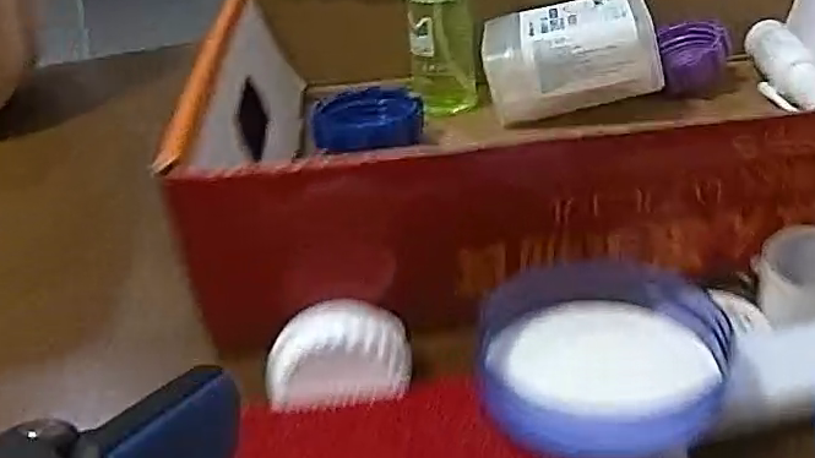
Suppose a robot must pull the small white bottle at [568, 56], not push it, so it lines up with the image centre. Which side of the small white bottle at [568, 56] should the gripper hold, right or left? left
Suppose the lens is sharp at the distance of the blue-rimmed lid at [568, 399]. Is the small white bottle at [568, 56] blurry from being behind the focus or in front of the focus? behind the focus
